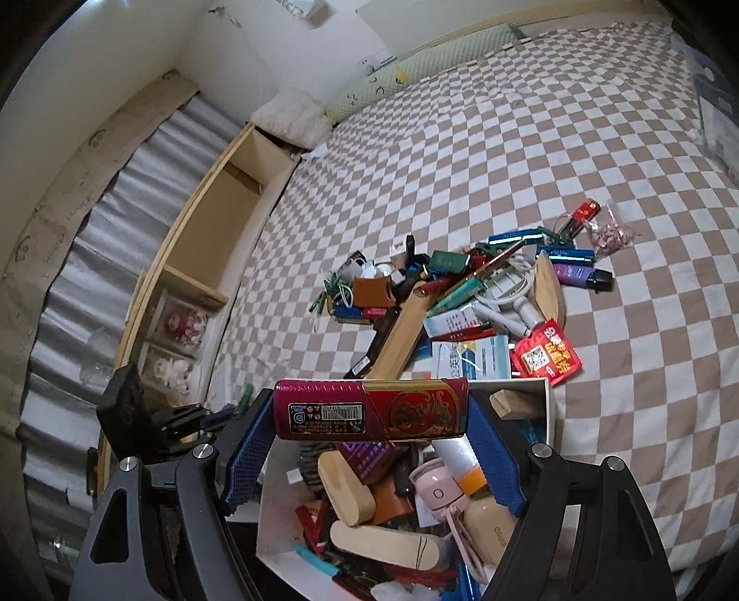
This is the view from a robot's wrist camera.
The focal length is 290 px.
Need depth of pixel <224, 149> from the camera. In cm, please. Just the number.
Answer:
109.0
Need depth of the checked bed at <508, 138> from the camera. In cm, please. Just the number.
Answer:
43.2
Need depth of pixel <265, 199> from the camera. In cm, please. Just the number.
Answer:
111.9
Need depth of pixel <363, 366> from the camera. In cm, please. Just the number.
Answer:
42.3
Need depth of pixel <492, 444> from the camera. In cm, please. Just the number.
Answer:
7.7
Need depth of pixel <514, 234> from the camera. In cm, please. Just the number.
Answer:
34.8
